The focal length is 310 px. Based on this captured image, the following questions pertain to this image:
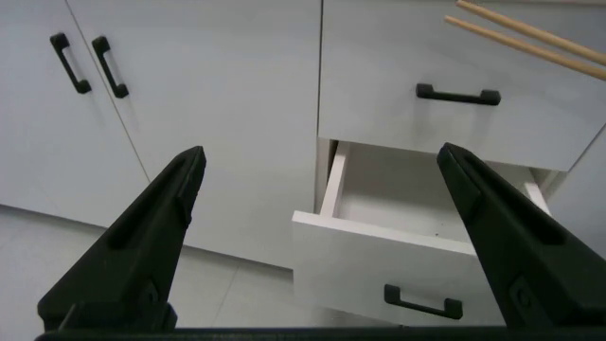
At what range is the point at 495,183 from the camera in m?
0.102

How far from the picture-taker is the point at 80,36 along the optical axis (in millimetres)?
499

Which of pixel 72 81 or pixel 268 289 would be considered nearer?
pixel 72 81

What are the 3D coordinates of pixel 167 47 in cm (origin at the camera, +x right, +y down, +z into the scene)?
(-20.7, -19.6, 47.5)

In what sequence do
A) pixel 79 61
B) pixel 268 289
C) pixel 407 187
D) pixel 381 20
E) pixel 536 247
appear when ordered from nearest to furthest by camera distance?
pixel 536 247, pixel 381 20, pixel 79 61, pixel 407 187, pixel 268 289

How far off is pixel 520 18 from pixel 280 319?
2.575 feet

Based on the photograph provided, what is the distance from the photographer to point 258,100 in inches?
19.62

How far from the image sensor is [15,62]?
569 millimetres

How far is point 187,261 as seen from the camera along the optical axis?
918 mm

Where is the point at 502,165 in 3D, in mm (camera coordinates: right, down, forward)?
(377, -17, 569)

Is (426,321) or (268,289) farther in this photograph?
(268,289)

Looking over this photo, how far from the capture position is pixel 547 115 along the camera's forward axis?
0.411m

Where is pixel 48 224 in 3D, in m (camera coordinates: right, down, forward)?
(-0.847, 0.171, 1.029)

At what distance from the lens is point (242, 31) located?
1.413 feet

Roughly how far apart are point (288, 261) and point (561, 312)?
0.740 meters

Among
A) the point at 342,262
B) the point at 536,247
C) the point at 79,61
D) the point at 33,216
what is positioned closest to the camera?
the point at 536,247

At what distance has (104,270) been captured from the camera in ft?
0.237

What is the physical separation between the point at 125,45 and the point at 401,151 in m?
0.599

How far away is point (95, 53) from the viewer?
514 millimetres

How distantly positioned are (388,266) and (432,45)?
293mm

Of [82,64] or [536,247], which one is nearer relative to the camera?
[536,247]

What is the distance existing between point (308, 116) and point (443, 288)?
31.9 cm

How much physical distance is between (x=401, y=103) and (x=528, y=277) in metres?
0.401
